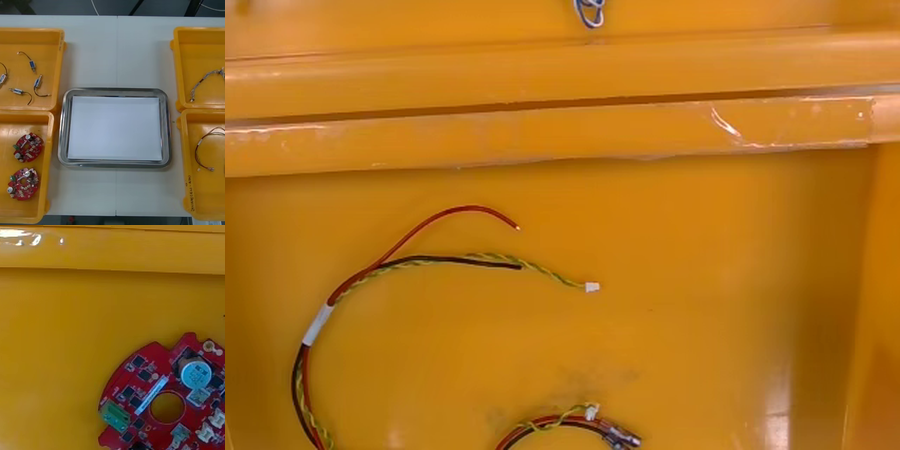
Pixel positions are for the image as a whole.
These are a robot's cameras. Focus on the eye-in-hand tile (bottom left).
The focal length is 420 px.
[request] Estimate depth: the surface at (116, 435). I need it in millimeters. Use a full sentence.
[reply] The z-distance from the camera to the surface at (116, 435) is 249 millimeters.
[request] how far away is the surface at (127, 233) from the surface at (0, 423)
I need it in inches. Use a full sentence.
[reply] The surface at (127, 233) lies at a distance from the surface at (0, 423) of about 5.7 inches.
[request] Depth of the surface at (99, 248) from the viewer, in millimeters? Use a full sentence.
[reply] From the viewpoint of this photo, the surface at (99, 248) is 156 millimeters away.
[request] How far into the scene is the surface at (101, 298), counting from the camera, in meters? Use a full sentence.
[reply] Relative to the camera, the surface at (101, 298) sits at a depth of 0.229 meters.
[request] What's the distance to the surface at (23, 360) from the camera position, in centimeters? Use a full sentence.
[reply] In this image, the depth of the surface at (23, 360) is roughly 23.3 centimeters.
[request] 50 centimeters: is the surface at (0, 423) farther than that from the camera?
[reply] No
